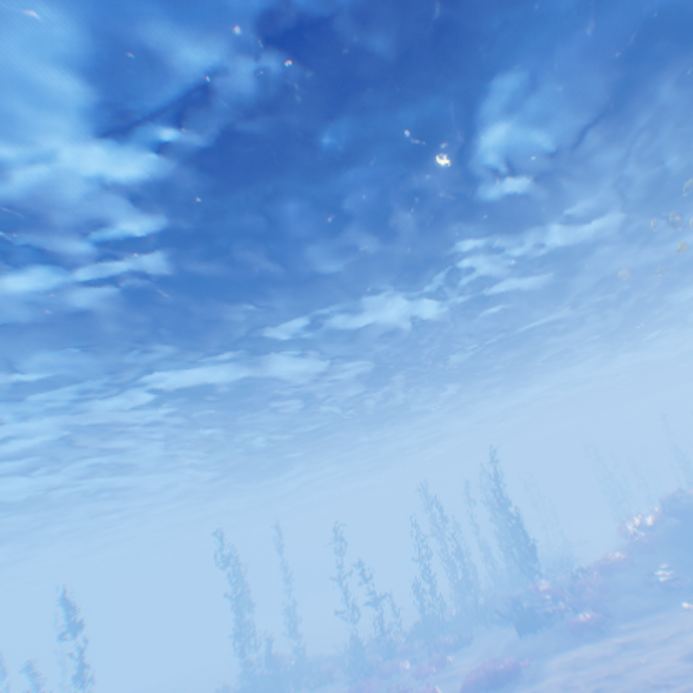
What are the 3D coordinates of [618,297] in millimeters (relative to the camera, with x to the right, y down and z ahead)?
(12799, -2318, 23416)

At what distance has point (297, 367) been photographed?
21.0m

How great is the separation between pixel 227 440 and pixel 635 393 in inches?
2243

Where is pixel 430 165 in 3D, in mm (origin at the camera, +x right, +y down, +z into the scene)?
(1839, -3832, 11143)

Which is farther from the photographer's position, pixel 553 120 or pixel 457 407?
pixel 457 407

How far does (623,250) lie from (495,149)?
9.94 m

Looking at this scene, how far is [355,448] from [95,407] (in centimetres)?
2630

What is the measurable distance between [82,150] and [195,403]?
14231mm

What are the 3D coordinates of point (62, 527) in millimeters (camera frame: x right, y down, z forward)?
(-19082, 12401, 39648)

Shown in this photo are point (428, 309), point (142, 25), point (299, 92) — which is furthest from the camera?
point (428, 309)

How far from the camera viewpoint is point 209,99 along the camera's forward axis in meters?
8.47

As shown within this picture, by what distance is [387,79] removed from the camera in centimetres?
876

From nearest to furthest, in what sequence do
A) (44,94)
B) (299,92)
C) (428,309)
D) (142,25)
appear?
(142,25) → (44,94) → (299,92) → (428,309)

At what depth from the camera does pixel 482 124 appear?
1026 centimetres

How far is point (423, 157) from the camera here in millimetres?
10839

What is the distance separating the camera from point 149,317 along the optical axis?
1448 centimetres

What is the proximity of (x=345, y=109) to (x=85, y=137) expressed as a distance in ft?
13.2

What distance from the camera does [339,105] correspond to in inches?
358

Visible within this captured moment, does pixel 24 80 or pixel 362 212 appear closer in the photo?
pixel 24 80

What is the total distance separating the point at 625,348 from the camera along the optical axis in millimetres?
35357

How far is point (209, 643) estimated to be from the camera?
65321 mm

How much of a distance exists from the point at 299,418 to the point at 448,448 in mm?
38101

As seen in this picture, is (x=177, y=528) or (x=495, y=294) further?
(x=177, y=528)
